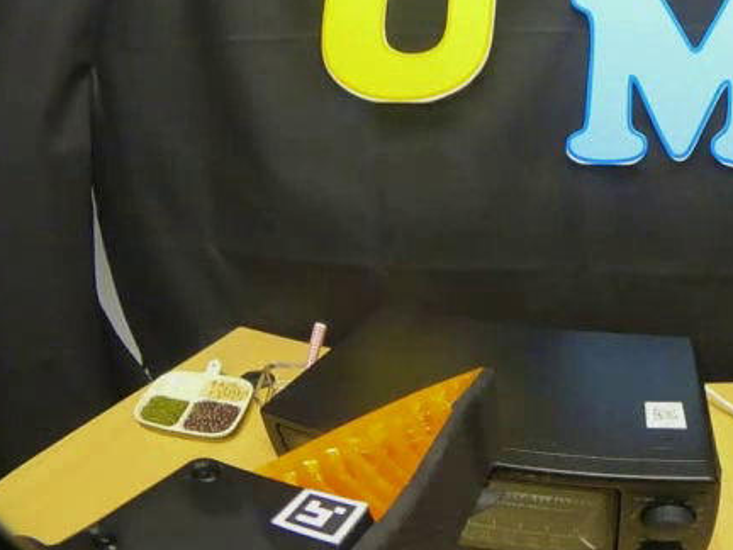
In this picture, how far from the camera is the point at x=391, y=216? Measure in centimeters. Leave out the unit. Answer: 81.3
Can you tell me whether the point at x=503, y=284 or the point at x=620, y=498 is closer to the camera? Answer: point at x=620, y=498
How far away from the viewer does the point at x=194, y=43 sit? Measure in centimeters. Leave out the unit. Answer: 89.1
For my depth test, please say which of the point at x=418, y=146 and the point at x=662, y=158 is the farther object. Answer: point at x=418, y=146
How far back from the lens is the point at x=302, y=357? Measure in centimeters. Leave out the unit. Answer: 85.5
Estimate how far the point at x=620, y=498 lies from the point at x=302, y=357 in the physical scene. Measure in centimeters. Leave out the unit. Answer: 60.5
